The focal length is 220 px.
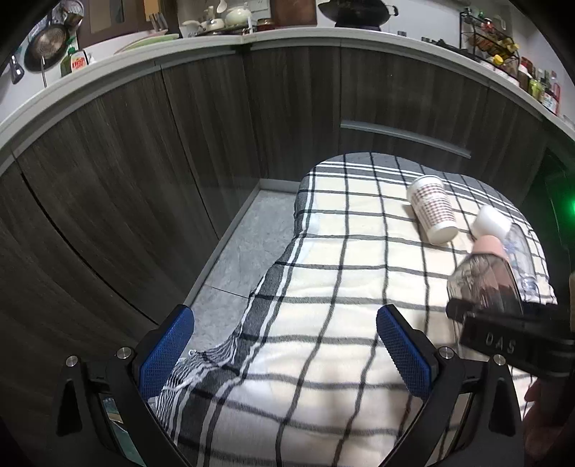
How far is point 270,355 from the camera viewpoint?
206mm

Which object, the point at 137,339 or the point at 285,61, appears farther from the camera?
the point at 285,61

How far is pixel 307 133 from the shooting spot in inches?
33.86

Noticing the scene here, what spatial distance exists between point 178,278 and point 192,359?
0.49m

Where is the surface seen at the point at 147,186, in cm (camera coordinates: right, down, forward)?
(-33.5, -14.0, 45.0)

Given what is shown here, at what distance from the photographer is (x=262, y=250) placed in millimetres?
927

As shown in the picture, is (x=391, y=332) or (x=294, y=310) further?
(x=294, y=310)

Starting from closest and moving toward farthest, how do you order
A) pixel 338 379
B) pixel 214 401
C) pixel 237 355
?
pixel 214 401
pixel 338 379
pixel 237 355

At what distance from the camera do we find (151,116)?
390 mm

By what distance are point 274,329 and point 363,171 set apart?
1.160 feet

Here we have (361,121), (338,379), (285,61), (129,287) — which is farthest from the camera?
(361,121)

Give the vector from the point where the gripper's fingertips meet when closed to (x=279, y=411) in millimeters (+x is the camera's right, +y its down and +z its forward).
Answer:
(-5, 119, 29)

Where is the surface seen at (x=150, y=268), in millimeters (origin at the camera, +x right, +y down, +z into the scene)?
(-359, 68, 512)

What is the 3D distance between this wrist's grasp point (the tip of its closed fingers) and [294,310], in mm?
116

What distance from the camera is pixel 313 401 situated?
17.0 centimetres

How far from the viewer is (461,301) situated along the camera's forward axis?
129mm

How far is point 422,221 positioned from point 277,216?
31.78 inches

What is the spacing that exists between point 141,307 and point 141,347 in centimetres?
54.9

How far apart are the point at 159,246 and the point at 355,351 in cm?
54.1

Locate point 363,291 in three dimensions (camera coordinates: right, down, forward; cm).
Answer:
(9.4, 5.7, 24.6)

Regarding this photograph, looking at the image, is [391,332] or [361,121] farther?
[361,121]

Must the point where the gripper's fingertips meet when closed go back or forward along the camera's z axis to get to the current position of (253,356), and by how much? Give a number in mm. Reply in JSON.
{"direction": "forward", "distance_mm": 75}

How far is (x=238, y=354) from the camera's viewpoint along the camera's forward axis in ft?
0.69

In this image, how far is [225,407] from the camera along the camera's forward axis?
0.16 metres

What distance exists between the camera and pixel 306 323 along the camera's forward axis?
227mm

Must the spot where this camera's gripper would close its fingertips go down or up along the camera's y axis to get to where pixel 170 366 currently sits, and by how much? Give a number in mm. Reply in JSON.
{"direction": "down", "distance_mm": 18}
